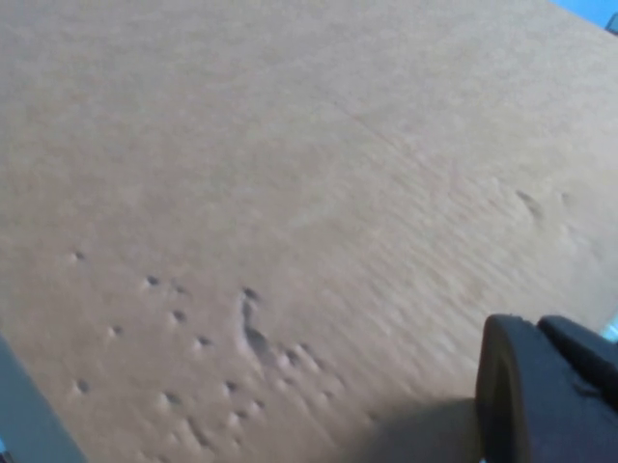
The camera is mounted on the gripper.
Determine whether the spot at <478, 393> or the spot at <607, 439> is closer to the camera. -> spot at <607, 439>
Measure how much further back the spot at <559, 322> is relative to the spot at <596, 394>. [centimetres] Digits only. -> 2.4
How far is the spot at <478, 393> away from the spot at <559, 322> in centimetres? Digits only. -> 2.2
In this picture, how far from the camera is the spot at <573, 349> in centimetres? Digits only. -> 10.0
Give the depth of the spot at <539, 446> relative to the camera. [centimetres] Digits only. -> 7.3
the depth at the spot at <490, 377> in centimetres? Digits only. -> 11.0
